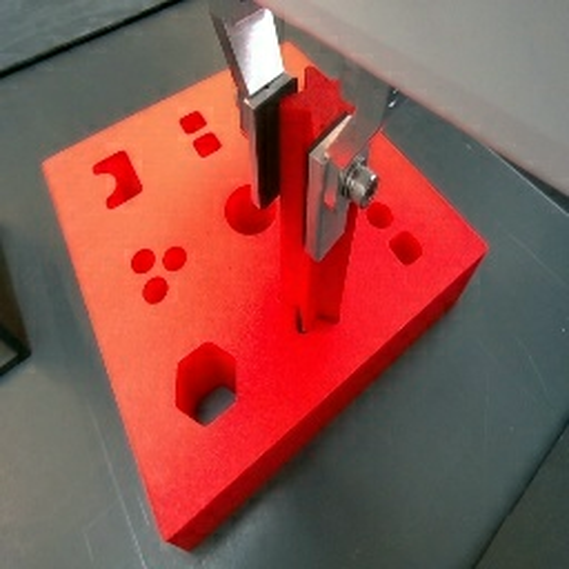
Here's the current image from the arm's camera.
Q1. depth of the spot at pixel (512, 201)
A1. 30.5 cm or so.

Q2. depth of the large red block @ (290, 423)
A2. 17.4 cm or so.

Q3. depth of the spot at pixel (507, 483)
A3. 20.6 cm or so.

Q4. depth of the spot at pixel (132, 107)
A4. 36.3 cm or so.

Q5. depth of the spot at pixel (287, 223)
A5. 15.7 cm or so.

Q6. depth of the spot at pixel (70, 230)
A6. 22.6 cm or so.

